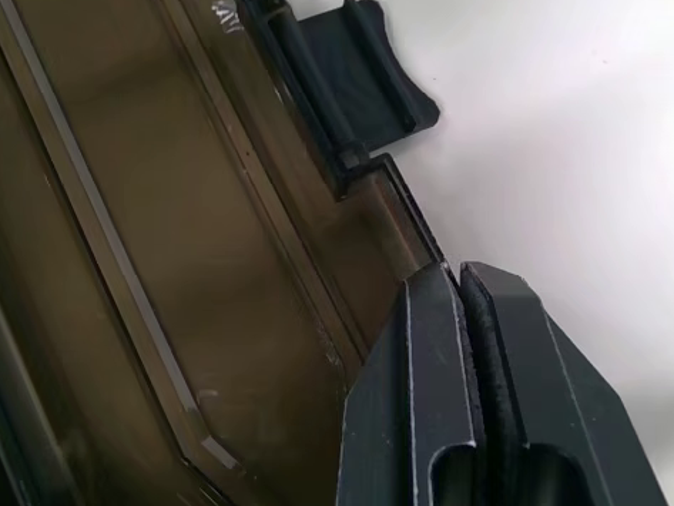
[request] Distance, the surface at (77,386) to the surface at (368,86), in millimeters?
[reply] Best guess: 80 millimeters.
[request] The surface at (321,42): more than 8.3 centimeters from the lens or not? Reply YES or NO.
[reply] YES
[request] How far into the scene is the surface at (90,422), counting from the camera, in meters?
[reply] Depth: 0.099 meters.
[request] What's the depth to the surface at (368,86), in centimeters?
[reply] Estimated at 11.9 centimeters.
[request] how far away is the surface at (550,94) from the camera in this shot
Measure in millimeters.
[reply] 122 millimeters.
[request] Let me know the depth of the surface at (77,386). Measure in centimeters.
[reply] Approximately 10.1 centimeters.
